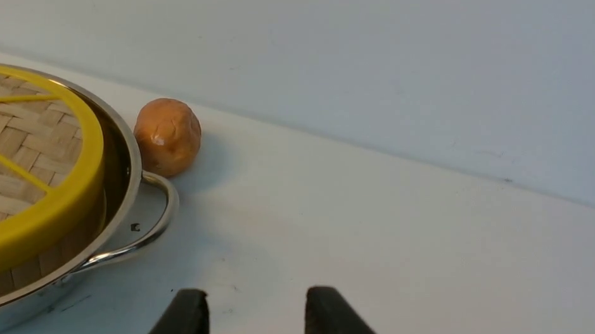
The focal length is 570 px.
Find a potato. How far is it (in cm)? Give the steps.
Position in the image: (166, 127)
Opposite edges: (159, 99), (179, 173)
Apparent size = sqrt((179 - 159)^2 + (173 - 99)^2) = 77 px
Actual size: about 7.1 cm
Distance from the camera = focal length * actual size / apparent size = 570 * 7.1 / 77 = 52.6 cm
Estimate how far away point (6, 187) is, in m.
0.361
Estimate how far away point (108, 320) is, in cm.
41.4
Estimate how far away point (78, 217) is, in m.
0.381
